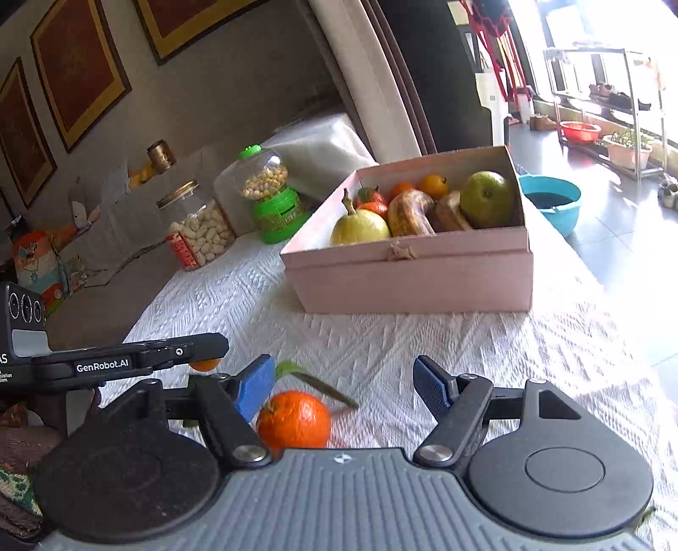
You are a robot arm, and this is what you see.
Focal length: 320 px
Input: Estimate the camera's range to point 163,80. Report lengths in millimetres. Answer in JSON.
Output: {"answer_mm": 1066}
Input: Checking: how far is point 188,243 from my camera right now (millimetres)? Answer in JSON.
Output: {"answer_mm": 490}
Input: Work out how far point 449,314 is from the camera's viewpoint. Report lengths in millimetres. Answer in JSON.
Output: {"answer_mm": 226}
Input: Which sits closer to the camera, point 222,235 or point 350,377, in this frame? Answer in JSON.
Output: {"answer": "point 350,377"}
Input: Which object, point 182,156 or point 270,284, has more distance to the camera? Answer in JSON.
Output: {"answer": "point 182,156"}
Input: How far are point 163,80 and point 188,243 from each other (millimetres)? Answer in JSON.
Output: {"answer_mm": 1199}
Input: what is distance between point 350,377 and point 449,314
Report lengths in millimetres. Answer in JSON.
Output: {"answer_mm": 87}
